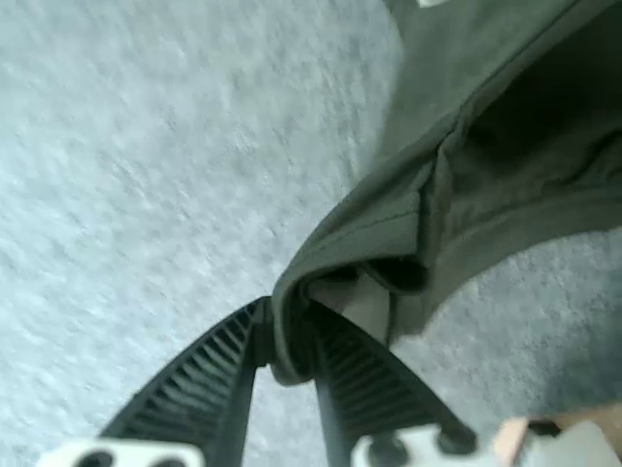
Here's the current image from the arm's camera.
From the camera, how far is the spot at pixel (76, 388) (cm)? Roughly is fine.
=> Estimated at 33 cm.
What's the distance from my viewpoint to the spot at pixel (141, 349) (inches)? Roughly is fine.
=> Roughly 12 in.
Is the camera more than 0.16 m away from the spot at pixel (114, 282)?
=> yes
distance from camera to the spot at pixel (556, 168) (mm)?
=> It's 197 mm away.
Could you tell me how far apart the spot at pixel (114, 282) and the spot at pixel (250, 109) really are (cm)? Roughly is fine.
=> That's roughly 15 cm.
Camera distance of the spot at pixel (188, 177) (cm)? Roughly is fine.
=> 28 cm from the camera.
